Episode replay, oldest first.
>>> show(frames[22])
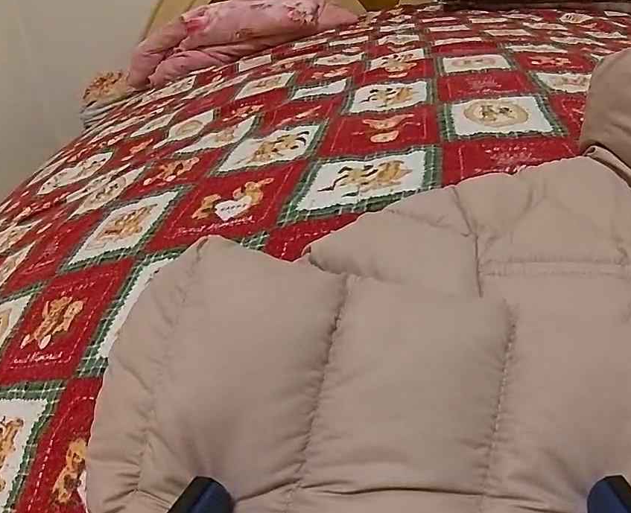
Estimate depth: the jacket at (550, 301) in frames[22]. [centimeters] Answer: 12.2
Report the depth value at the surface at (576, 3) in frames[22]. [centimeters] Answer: 87.8
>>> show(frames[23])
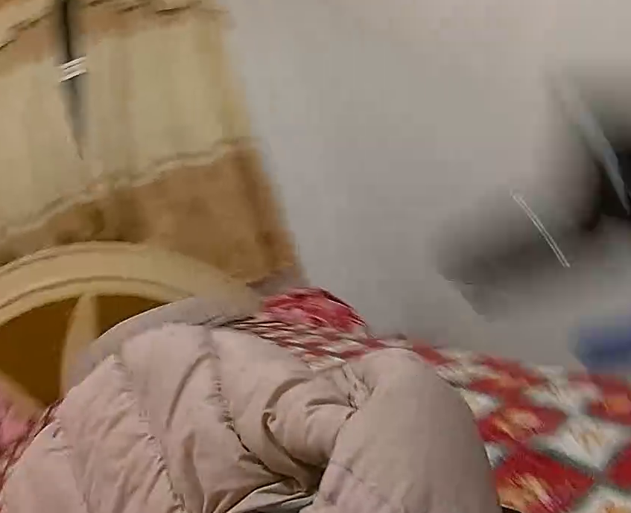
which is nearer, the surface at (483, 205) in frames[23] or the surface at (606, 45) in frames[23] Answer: surface at (606, 45) in frames[23]
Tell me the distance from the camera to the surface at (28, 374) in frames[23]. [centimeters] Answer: 138.1
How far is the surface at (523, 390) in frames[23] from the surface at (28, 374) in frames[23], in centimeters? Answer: 158.7
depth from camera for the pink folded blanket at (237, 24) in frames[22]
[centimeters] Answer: 101.8
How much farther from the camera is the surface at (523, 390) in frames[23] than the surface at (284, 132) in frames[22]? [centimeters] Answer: 13.3
